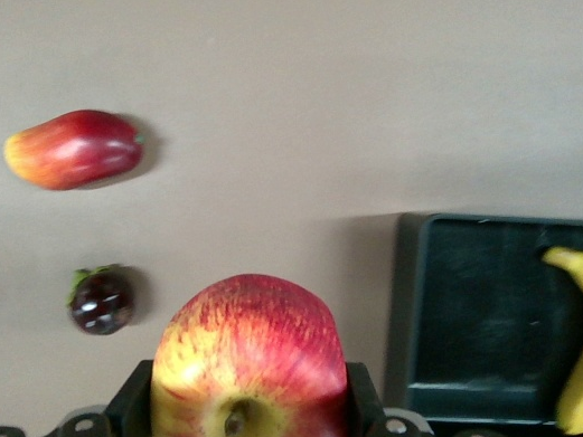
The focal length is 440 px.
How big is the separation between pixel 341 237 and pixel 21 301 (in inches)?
13.12

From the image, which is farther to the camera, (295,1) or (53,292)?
(53,292)

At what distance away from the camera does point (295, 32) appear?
40.8cm

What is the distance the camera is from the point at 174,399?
13.1cm

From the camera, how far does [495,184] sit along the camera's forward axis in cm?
43.1

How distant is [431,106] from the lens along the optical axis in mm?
420

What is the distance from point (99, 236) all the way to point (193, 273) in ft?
0.330

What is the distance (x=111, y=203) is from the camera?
1.386 feet

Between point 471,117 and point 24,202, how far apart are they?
0.445 m

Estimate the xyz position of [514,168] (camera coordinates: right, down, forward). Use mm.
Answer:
(217, -49, 430)

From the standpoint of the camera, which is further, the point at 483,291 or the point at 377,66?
the point at 483,291

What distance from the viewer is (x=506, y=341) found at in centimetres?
44.9

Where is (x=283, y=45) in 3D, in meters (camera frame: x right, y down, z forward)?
(-0.008, -0.162, 0.409)

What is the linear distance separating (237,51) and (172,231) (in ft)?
0.602

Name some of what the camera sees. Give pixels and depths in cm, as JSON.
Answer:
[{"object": "small dark fruit", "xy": [102, 300], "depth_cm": 38.5}]

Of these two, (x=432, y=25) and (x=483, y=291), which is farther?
(x=483, y=291)

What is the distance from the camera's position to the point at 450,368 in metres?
0.451

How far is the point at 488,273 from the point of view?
0.440 m
